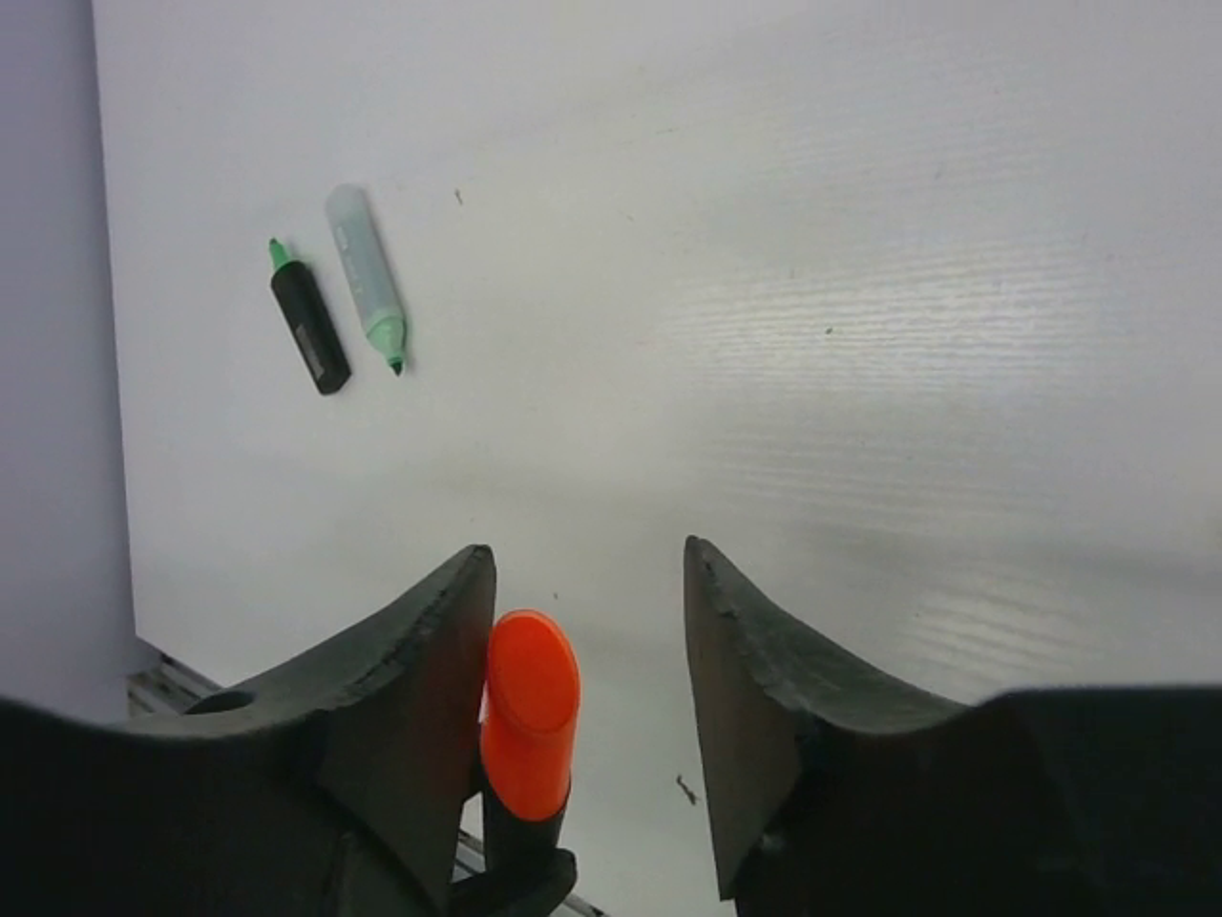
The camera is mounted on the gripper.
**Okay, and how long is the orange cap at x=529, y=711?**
Around 0.039 m.

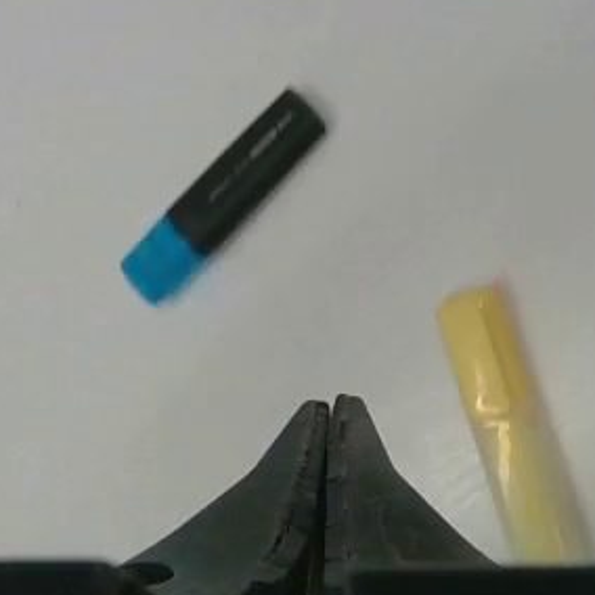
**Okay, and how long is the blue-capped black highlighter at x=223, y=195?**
Around 0.105 m.

